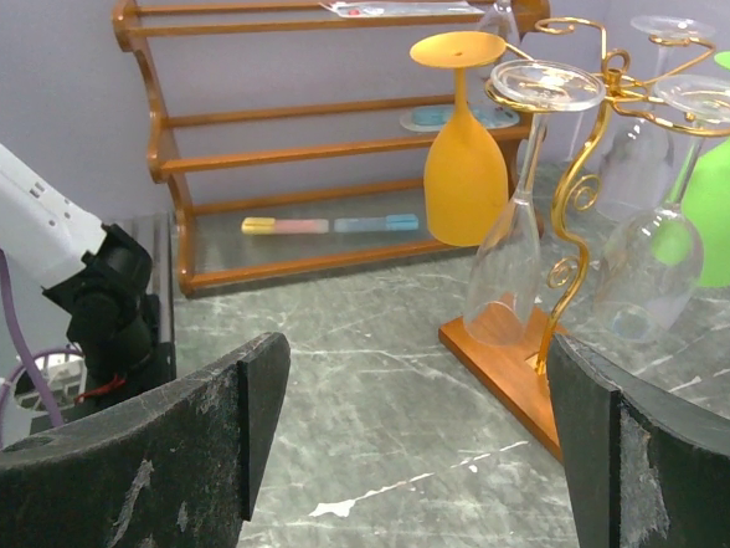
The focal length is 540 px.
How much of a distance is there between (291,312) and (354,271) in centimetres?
10.6

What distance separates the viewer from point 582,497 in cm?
10.7

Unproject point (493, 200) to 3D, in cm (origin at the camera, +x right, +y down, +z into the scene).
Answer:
(11.5, -6.5, 47.1)

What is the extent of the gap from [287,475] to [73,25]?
1.886 ft

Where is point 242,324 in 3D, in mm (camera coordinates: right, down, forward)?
(-141, 60, 659)

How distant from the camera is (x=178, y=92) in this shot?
28.54 inches

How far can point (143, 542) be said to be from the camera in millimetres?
81

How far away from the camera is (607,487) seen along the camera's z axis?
0.09m

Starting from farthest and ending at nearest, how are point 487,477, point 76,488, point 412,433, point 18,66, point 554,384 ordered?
point 18,66 → point 412,433 → point 487,477 → point 554,384 → point 76,488

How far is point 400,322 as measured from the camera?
0.65 metres

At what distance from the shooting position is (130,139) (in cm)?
77.5

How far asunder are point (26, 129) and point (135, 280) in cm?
34.6

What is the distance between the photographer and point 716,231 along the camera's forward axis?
37.2 cm

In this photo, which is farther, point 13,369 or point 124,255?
point 13,369

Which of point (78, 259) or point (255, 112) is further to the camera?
point (255, 112)

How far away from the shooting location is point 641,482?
0.250ft

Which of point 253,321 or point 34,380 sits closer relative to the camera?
point 34,380

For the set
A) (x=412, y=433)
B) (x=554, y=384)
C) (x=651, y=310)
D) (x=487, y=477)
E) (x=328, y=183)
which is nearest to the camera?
(x=554, y=384)

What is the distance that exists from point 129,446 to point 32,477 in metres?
0.02

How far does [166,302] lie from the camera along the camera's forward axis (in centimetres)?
69.1

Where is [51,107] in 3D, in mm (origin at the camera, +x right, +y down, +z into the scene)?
(-388, -208, 729)

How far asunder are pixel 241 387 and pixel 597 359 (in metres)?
0.08

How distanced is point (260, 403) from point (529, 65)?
0.28 metres
